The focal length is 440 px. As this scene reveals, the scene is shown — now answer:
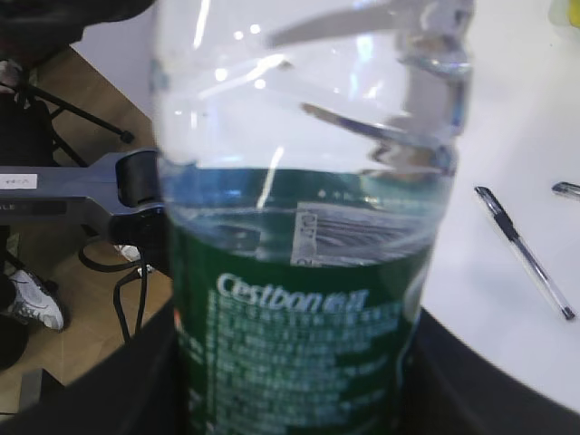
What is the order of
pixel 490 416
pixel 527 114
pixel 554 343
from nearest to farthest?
pixel 490 416 → pixel 554 343 → pixel 527 114

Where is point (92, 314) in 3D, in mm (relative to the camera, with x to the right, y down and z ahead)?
(-796, 456, 1792)

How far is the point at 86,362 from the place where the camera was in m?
1.669

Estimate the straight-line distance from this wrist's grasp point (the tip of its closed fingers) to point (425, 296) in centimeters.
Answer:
37.2

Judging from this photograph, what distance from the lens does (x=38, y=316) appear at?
186.9 centimetres

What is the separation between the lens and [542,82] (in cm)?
52.1

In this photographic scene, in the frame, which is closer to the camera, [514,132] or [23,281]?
[514,132]

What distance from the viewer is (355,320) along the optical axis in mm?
66

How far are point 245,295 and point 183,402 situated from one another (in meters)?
0.039

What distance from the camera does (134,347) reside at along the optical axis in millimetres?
84

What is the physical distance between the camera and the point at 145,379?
0.242 feet

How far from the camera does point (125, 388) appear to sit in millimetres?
71

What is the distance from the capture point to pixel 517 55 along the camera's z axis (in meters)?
0.556

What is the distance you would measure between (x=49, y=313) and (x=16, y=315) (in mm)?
194

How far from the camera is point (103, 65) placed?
4.179 feet

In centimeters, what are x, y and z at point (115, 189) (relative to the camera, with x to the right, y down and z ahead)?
(-17.2, -1.1, 43.7)

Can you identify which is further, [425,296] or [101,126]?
[101,126]

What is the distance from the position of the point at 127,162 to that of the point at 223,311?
428mm

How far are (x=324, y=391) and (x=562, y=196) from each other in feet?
1.519

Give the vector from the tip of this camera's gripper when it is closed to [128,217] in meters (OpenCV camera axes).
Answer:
(-0.154, -0.010, 0.301)

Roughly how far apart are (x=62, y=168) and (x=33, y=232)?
2.188 m

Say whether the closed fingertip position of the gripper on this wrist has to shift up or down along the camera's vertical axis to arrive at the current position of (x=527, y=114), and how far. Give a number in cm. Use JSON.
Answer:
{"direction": "up", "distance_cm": 12.3}

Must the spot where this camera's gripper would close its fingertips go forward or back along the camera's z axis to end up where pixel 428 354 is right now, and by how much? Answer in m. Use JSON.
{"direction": "back", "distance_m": 0.040}

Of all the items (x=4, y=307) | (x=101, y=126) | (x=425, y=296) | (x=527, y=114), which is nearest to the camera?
(x=425, y=296)

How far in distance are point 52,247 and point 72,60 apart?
60.44 inches

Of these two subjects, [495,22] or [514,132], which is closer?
[514,132]

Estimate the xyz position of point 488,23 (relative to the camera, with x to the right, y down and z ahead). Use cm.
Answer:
(26.4, -23.9, 60.4)
